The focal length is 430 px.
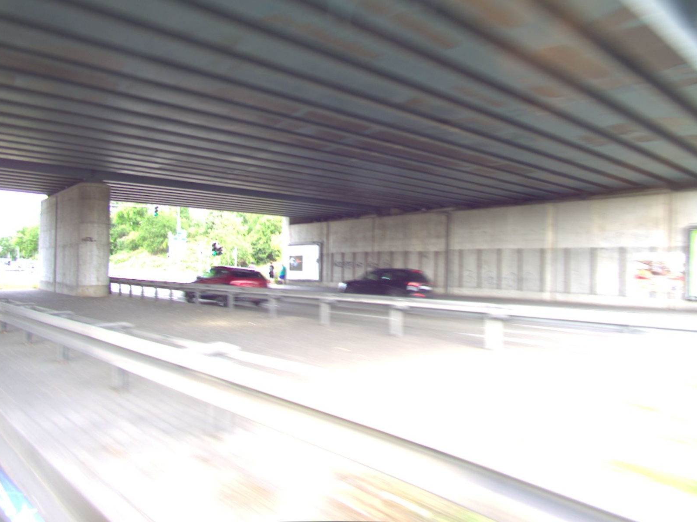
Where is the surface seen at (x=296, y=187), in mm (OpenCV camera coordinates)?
(-2447, -3386, 20533)

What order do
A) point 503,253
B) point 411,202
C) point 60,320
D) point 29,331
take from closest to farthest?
point 29,331
point 60,320
point 503,253
point 411,202

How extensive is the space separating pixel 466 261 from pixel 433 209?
3.93 m

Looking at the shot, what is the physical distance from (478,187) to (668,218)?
23.6 ft

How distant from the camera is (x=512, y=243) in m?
21.5

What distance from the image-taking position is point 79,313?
11.3 m

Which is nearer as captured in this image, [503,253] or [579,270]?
[579,270]

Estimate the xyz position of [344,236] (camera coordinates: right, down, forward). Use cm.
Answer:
(-28, -163, 2957)

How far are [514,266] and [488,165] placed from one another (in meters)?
6.99

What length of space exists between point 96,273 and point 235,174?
7.18 m

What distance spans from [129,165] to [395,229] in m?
15.2

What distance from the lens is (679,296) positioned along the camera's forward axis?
16991 mm

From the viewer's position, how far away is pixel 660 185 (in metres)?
17.8

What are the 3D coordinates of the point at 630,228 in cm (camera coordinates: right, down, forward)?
(1155, -130, 1815)

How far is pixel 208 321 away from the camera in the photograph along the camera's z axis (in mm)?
10027

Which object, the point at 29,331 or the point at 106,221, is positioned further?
the point at 106,221

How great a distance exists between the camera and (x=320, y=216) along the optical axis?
32099mm

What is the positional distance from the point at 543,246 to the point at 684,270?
5274 millimetres

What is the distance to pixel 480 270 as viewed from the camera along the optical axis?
22604 millimetres

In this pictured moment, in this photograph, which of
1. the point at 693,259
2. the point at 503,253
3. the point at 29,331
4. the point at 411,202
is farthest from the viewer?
the point at 411,202

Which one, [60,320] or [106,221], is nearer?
[60,320]

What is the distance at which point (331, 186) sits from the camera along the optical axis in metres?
19.7

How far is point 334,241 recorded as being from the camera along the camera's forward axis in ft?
99.2
